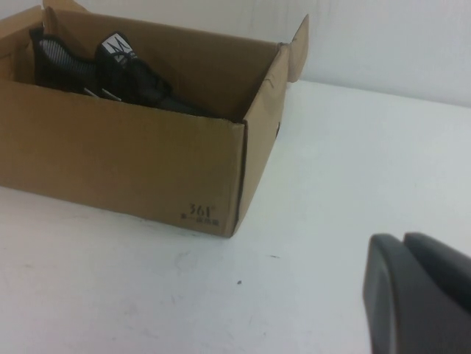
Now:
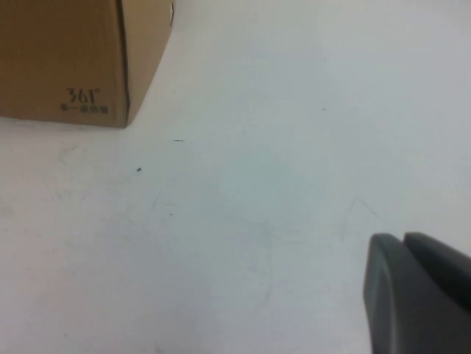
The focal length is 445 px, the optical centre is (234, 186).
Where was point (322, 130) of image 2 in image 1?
hidden
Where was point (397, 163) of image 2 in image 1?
out of view
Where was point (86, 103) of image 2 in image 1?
[202, 216]
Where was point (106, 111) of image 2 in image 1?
[217, 224]
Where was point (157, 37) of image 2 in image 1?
[264, 155]
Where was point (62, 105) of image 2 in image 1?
[183, 215]
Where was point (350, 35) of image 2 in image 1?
[444, 158]
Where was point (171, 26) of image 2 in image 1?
[275, 137]
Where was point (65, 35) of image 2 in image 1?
[197, 168]
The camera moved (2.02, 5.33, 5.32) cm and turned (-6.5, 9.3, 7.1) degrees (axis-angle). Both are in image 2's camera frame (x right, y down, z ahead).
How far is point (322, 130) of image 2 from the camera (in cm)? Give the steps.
Same point in image 1: hidden, so can't triangulate
Estimated depth: about 38.5 cm
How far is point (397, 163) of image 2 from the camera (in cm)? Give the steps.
Same point in image 1: out of view, so can't triangulate
Estimated depth: about 35.5 cm
